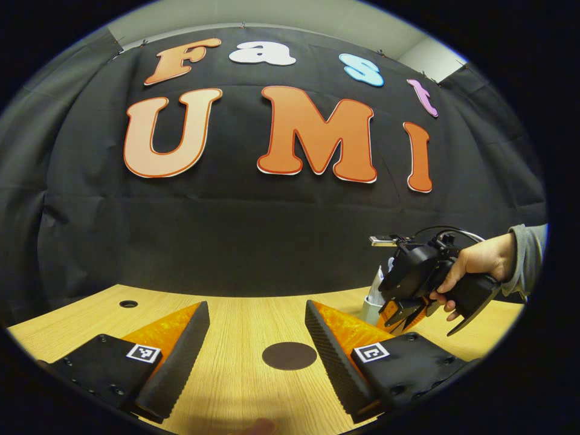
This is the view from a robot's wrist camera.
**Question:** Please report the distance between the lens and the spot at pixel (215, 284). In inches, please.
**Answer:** roughly 19.6 inches

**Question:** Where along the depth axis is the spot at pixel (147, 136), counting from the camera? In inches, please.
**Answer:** roughly 15.2 inches

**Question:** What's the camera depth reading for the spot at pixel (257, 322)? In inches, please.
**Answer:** roughly 16.9 inches

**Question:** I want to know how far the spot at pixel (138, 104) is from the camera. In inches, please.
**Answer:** roughly 14.2 inches

